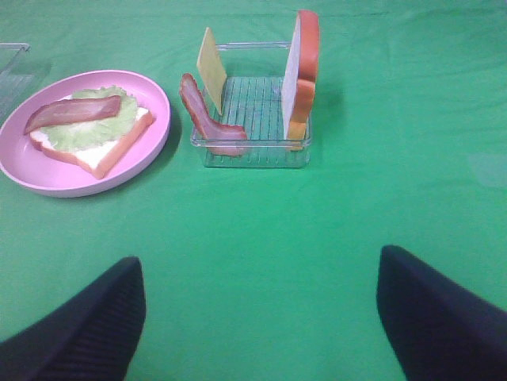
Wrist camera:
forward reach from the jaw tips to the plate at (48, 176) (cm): 34.4
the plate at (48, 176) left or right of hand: left
